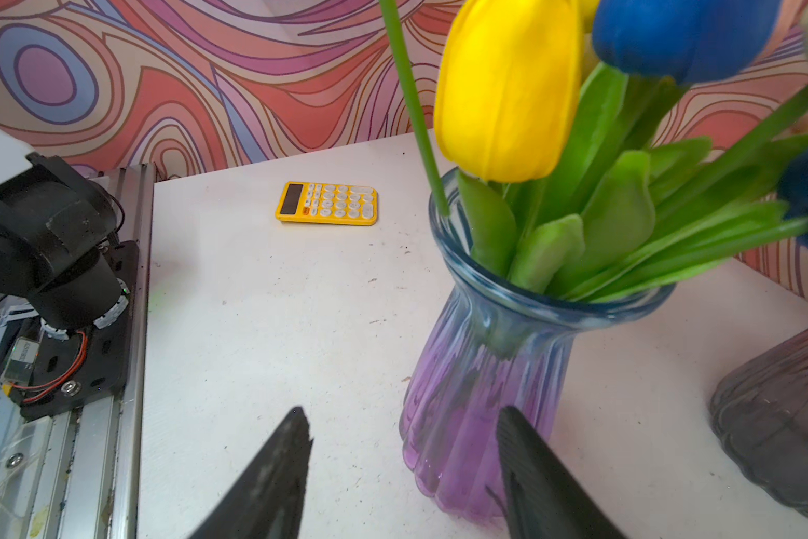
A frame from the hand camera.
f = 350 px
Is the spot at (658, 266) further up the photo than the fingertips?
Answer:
yes
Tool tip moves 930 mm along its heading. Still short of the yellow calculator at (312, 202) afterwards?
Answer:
no
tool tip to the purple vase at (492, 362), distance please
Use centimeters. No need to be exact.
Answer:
about 9 cm
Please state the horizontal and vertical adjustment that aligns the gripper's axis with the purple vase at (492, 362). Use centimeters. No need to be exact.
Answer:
4 cm right / 4 cm down
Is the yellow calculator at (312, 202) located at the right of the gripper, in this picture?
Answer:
no
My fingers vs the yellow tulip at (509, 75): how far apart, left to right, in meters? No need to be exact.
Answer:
0.02 m right
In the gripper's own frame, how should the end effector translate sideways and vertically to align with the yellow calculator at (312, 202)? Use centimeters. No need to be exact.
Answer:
13 cm left / 11 cm down
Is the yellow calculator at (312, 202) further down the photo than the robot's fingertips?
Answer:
no
